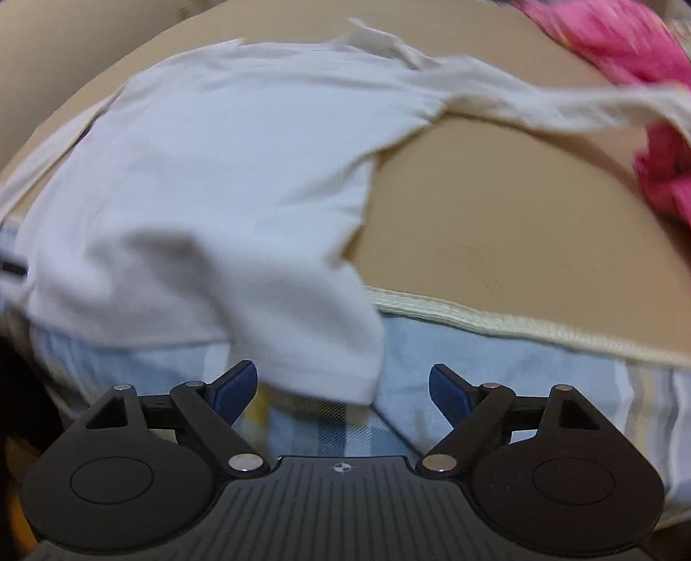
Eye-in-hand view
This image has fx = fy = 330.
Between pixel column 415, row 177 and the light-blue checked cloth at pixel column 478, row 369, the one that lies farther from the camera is pixel column 415, row 177.
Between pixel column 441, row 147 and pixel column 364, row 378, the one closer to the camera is pixel column 364, row 378.
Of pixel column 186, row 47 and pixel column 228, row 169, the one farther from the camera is pixel column 186, row 47.
